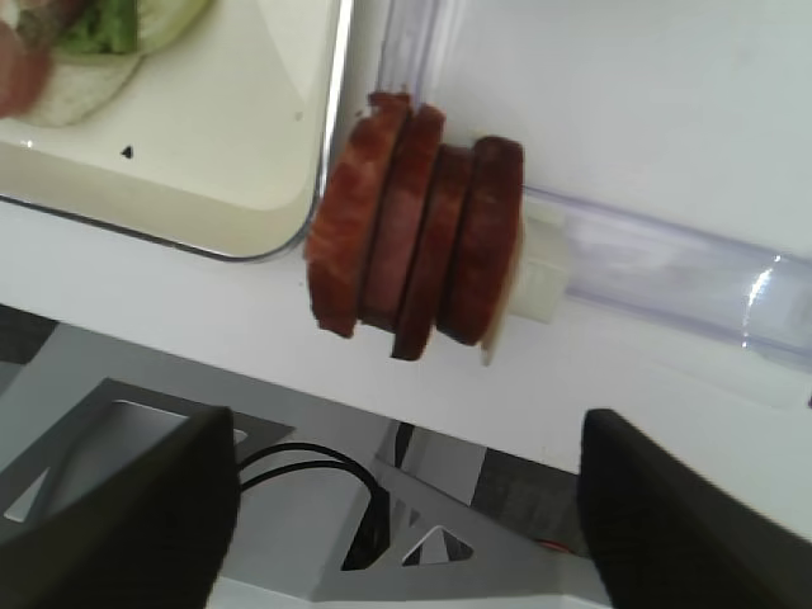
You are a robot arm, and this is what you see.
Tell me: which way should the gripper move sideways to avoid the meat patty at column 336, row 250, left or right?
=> right
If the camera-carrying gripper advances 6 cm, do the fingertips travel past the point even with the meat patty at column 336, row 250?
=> yes
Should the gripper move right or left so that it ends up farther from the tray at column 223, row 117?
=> right
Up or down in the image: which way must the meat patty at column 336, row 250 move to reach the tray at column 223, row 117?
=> up
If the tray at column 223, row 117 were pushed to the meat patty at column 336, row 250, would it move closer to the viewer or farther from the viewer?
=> closer
